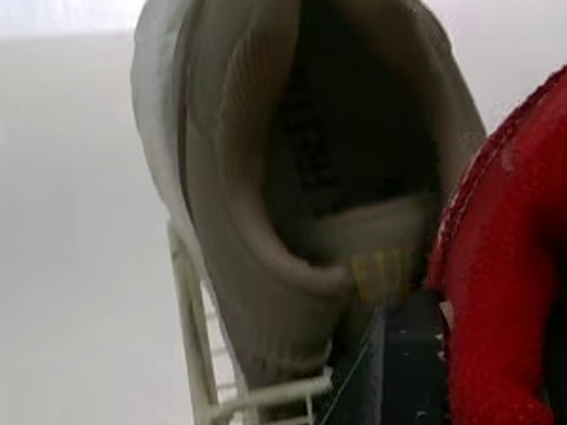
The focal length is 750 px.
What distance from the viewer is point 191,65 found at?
0.607ft

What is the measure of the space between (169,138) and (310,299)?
7.0cm

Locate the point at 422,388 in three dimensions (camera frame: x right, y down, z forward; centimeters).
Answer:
(1.3, 1.6, 6.7)

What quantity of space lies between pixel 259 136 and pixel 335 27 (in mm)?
31

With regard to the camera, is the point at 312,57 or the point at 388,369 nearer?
the point at 388,369

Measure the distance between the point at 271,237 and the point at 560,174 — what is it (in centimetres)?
11.2

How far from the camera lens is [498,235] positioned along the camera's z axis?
6.7cm

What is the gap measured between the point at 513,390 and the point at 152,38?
0.184 metres

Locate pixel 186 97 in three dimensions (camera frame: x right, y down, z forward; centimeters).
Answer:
(-2.3, -2.8, 19.1)

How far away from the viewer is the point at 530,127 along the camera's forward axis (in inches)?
2.90

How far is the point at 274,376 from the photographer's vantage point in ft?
0.590

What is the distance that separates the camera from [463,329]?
0.213ft

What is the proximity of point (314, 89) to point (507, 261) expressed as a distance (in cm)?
12.0

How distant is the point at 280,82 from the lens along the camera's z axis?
0.168 metres

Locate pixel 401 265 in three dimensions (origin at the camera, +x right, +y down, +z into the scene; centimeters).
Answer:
(2.9, 1.3, 17.9)

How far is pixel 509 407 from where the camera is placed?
0.193 ft

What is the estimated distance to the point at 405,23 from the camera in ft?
0.562

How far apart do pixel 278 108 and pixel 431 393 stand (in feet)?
0.399

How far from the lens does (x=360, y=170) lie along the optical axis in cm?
19.0

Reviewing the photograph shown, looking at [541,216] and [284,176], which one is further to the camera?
[284,176]

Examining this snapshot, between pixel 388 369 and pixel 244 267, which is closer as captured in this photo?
pixel 388 369
